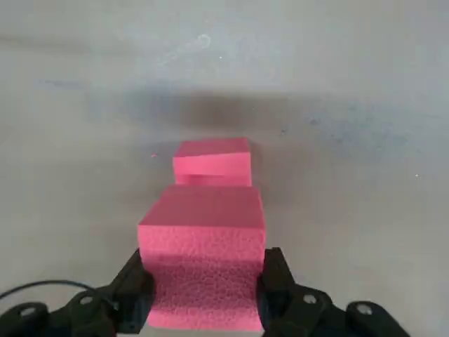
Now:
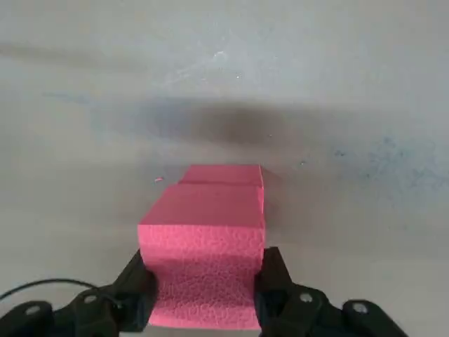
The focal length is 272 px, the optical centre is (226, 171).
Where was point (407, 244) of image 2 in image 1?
[378, 200]
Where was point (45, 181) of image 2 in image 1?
[46, 166]
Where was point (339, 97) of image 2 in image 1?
[311, 72]
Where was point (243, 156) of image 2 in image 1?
[230, 131]
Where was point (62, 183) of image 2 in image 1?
[62, 167]
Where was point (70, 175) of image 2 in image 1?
[70, 159]
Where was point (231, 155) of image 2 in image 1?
[218, 130]
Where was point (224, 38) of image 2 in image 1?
[206, 23]
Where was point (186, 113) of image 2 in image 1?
[175, 94]
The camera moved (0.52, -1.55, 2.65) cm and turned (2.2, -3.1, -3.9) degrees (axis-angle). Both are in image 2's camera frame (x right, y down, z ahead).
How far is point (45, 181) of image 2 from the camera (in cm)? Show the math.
In image 1: (46, 166)
Lens distortion: small
With the camera's turn undone = (46, 166) rotated by (-2.2, 3.1, 3.9) degrees = (67, 165)
Parallax in x = 67 - 45 = 22 px
Pixels from centre = 67 - 226 = -159 px
Depth = (focal length * move right - pixels from centre * move ahead) / parallax = (272 * 0.52 - (-159) * 2.65) / 22 = (141.44 - (-421.35)) / 22 = 562.79 / 22 = 25.6 cm
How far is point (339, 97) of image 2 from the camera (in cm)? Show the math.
In image 1: (311, 72)
Lens distortion: small
With the camera's turn undone = (311, 72) rotated by (-2.2, 3.1, 3.9) degrees = (333, 88)
Parallax in y = 88 - 97 = -9 px, too small to triangulate
Estimated depth ≈ 22.2 cm
